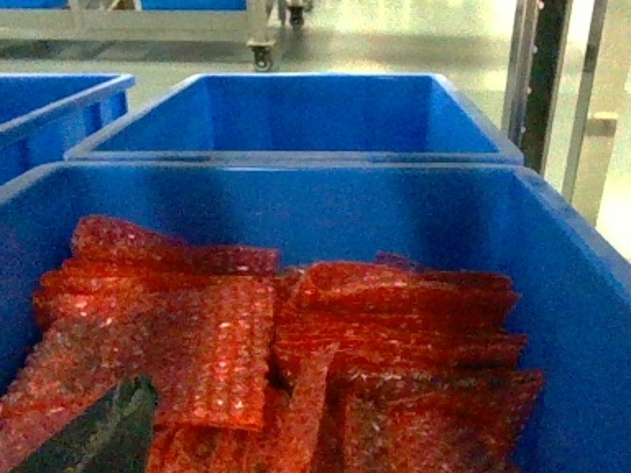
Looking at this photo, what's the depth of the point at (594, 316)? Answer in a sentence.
The point at (594, 316) sits 29.6 cm from the camera.
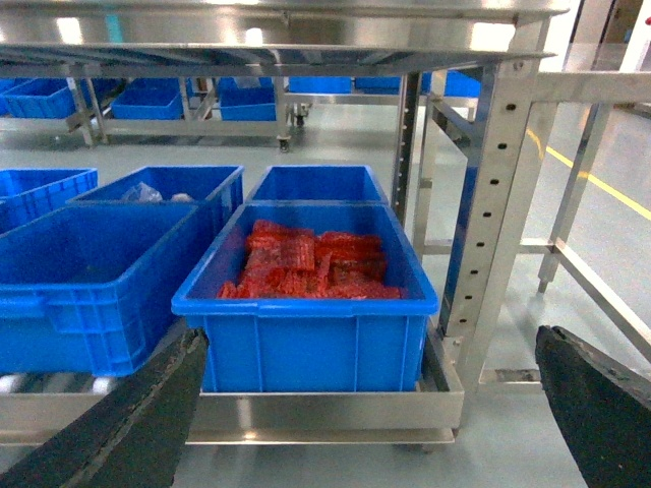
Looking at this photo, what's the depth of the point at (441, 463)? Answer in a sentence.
The point at (441, 463) sits 86.7 cm from the camera.
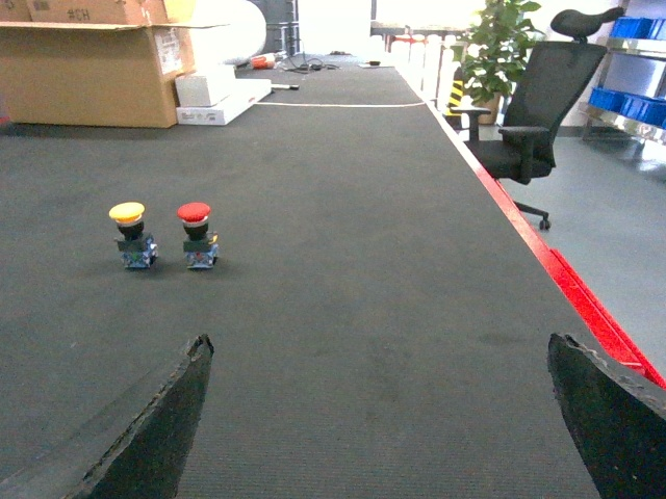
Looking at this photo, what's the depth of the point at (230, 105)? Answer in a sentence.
The point at (230, 105) sits 120.2 cm from the camera.
